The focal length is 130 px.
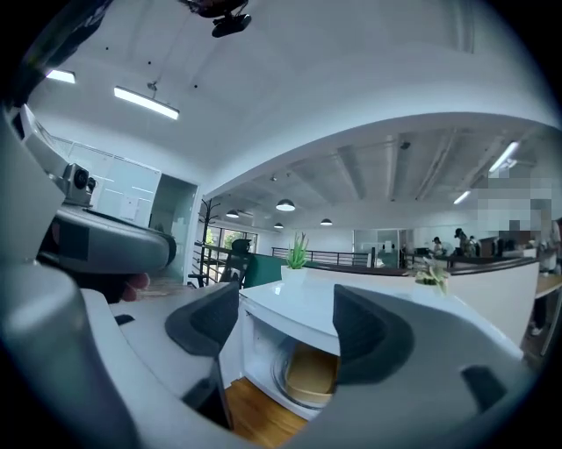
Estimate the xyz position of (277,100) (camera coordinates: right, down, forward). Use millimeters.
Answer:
(-88, -2117, 1810)

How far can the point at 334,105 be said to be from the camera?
3.599 feet

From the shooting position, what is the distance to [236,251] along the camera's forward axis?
1.438 m

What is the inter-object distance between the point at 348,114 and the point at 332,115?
175mm

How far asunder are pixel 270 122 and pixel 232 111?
111.9cm

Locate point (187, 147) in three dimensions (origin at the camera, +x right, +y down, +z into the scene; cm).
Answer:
(-231.1, -181.7, 255.0)

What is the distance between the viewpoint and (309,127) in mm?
1248

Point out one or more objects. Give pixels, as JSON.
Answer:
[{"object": "container", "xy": [313, 373]}]

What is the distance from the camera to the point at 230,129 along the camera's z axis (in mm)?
2583

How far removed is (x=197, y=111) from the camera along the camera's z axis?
6.639 ft

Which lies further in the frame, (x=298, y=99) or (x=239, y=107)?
(x=239, y=107)

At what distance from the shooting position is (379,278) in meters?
0.577

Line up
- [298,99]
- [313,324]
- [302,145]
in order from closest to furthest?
1. [313,324]
2. [302,145]
3. [298,99]

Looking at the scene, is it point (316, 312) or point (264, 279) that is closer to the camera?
point (316, 312)

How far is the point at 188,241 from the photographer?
2.568m

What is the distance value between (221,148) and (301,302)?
12.193 feet

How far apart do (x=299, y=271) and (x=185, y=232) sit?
3.298 meters

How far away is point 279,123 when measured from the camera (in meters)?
1.624
